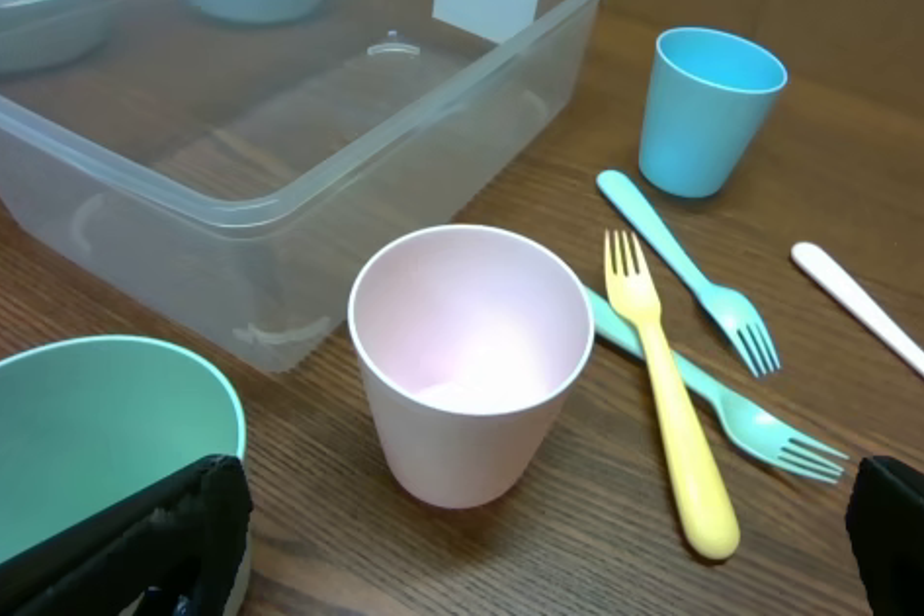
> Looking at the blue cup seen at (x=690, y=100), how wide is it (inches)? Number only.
2.6
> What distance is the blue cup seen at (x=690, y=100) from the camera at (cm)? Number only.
34.7
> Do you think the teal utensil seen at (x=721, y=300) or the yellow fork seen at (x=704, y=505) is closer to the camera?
yellow fork
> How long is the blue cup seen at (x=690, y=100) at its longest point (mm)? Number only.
102
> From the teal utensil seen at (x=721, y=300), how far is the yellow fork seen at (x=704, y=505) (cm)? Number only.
11.4
